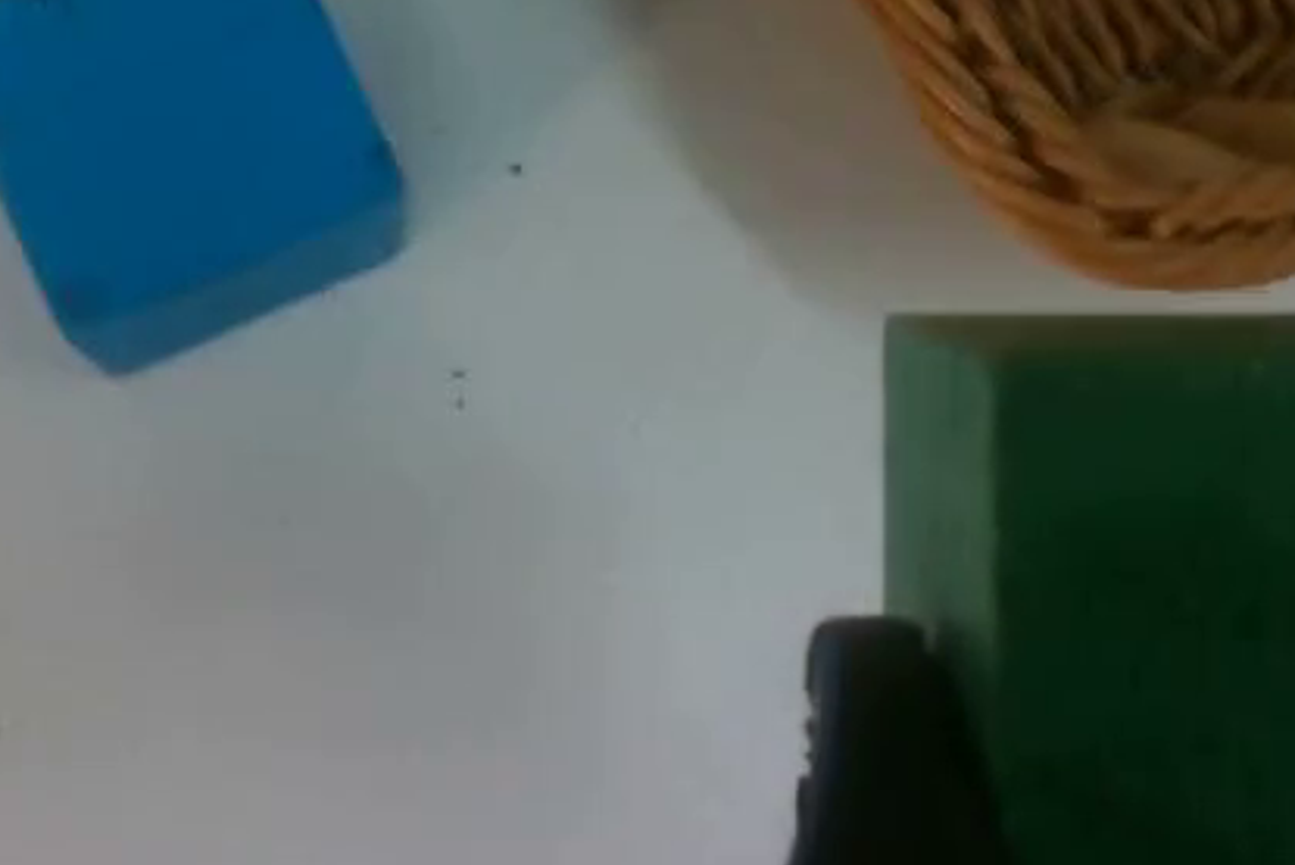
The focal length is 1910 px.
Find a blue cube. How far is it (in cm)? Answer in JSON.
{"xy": [163, 123], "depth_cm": 25.7}
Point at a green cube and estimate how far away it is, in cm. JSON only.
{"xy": [1231, 601], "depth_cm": 9.5}
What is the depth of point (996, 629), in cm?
9.7
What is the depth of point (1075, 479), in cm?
9.6
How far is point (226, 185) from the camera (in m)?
0.256
